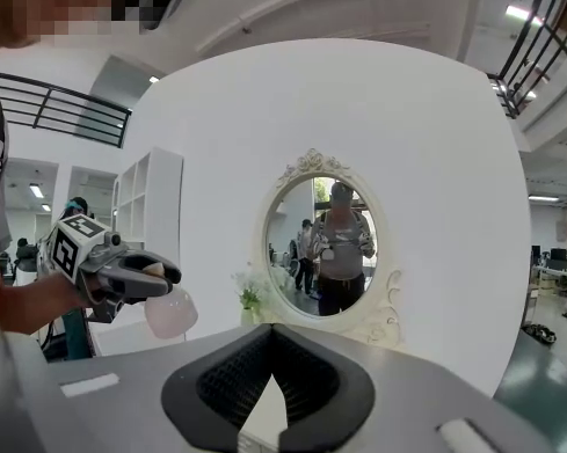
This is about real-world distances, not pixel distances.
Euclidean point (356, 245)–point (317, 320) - 35.4 cm.
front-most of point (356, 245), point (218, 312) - Point (356, 245).
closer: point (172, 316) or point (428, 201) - Point (172, 316).
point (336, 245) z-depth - 67.2 cm.
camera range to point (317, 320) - 68.0 cm.
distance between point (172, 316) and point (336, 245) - 59.8 cm.
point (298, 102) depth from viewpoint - 75.8 cm.
